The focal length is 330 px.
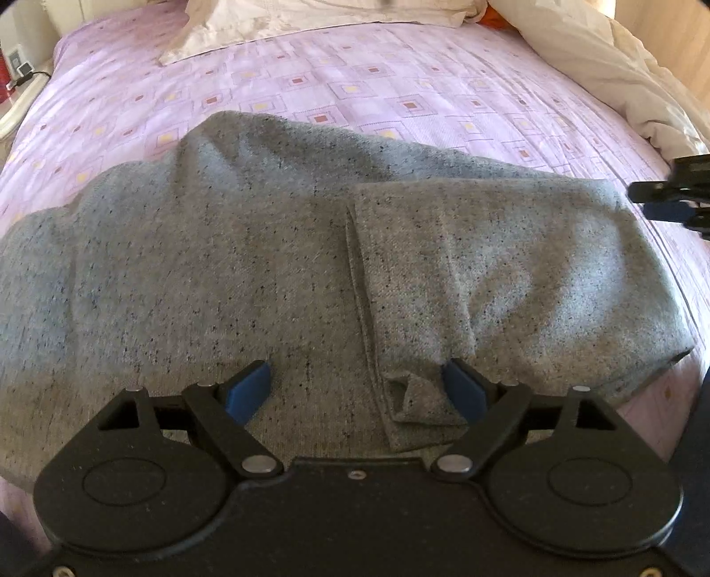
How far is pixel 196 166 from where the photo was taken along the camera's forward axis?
6.69 inches

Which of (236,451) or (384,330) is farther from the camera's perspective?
(384,330)

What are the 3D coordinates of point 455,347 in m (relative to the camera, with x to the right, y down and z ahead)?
(0.040, 0.023, 0.131)

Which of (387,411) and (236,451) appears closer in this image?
(236,451)

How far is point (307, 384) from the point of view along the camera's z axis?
0.124 m

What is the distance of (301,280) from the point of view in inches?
5.75

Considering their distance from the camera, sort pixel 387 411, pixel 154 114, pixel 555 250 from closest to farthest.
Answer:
1. pixel 387 411
2. pixel 555 250
3. pixel 154 114

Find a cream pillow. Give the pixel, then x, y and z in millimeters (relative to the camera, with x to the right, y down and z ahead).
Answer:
(310,22), at (-71, -402, 369)

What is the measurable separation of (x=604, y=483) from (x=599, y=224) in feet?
0.625

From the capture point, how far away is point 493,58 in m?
0.368

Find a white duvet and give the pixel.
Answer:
(621, 66)

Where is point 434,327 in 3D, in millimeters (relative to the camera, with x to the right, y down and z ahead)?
(32, 15, 135)

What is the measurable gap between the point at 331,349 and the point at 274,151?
124 millimetres

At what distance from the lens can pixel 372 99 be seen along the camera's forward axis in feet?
0.866

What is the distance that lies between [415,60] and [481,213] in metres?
0.290

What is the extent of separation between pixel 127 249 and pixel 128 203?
0.108 feet

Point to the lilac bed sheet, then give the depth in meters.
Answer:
(399, 89), 0.279 meters

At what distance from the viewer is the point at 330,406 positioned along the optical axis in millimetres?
121

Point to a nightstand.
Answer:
(21, 92)

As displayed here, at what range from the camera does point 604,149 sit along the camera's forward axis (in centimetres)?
27.8

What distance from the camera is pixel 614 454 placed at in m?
0.050
